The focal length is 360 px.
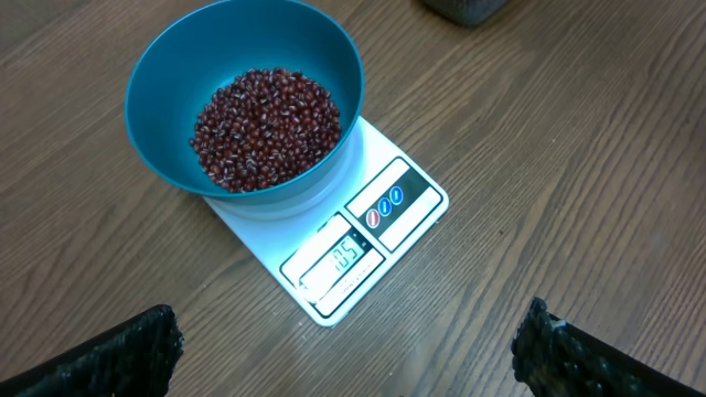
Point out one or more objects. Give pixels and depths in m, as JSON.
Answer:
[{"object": "scale", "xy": [404, 215], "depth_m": 0.301}, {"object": "bowl", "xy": [166, 76], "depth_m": 0.277}]

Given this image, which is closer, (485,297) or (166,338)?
(166,338)

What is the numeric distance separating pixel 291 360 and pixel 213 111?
0.214 m

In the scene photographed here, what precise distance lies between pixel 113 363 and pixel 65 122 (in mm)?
398

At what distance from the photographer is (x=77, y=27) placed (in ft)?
1.341

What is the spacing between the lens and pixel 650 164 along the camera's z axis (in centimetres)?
33.0

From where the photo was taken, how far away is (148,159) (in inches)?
9.06

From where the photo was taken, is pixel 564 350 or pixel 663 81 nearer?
pixel 564 350

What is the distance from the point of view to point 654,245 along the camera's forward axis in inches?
11.95

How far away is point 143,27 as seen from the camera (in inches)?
16.00

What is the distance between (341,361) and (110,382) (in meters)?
0.227

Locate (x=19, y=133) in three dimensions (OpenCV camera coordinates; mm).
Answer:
(-340, -67, 359)

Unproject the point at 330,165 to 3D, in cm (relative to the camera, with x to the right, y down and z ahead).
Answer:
(-1.7, -2.3, 24.9)

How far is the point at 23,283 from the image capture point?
305 millimetres

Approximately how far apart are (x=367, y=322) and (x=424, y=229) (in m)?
0.088

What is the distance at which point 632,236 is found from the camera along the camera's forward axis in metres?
0.307

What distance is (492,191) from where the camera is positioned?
0.323 meters

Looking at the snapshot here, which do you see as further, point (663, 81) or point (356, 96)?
point (663, 81)
